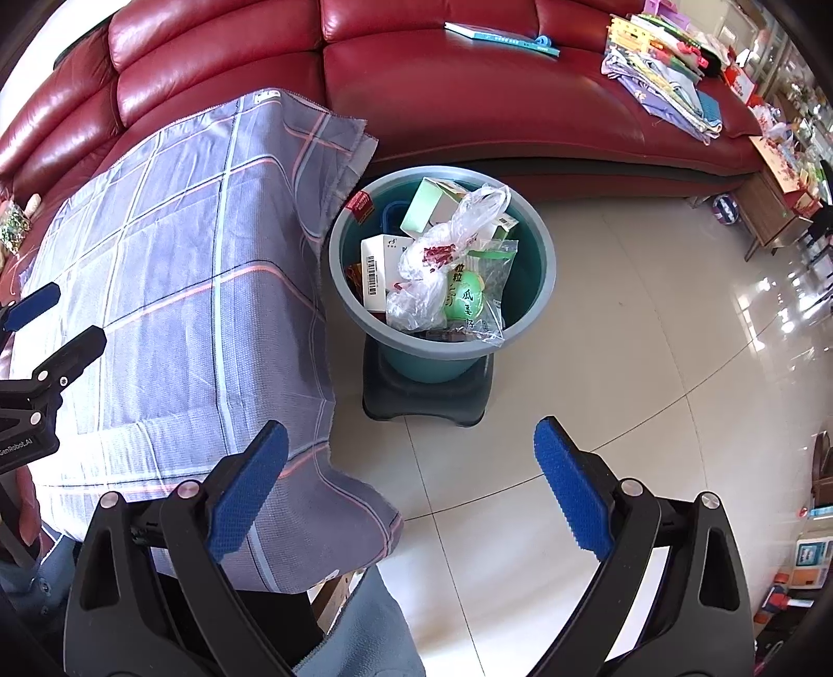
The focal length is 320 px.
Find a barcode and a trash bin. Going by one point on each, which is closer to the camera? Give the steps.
Barcode: pixel (371, 259), depth ≈ 29.7 cm
Trash bin: pixel (536, 243), depth ≈ 33.0 cm
Comparison: 29.7 < 33.0
Closer: barcode
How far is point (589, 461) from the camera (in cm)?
7.9
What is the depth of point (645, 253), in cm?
84.7
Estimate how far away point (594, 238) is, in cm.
85.2
